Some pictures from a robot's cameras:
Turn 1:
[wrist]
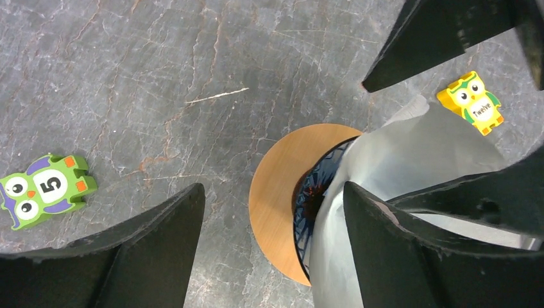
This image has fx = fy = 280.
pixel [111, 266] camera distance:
6.5 centimetres.
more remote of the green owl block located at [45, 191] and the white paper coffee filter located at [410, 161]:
The green owl block.
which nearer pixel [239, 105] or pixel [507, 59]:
Pixel [239, 105].
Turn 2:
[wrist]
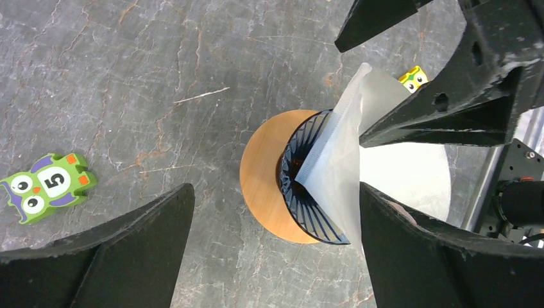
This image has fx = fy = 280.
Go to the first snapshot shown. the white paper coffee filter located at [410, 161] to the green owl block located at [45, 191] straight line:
29.8 centimetres.
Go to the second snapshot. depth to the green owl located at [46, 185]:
26.9 centimetres.
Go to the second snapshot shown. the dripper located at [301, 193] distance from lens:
20.3 centimetres.
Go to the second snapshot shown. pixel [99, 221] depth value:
29.1 centimetres.
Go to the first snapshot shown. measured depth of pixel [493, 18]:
13.4 centimetres.
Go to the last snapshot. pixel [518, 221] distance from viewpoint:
37.0 centimetres.
